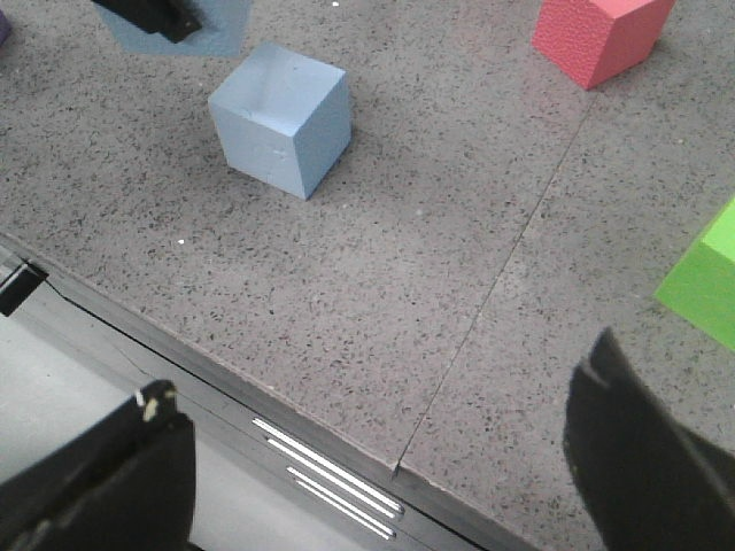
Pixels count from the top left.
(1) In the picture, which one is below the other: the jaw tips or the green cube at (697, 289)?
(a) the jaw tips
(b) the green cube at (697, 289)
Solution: (a) the jaw tips
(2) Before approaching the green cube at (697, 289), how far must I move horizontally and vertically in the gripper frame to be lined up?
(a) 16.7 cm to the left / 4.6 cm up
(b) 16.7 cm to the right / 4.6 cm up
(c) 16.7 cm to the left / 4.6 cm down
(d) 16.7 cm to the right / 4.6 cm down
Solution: (d) 16.7 cm to the right / 4.6 cm down
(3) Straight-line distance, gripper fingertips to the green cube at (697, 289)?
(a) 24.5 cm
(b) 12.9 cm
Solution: (a) 24.5 cm
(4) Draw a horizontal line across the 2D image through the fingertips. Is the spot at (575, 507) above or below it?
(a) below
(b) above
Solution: (a) below
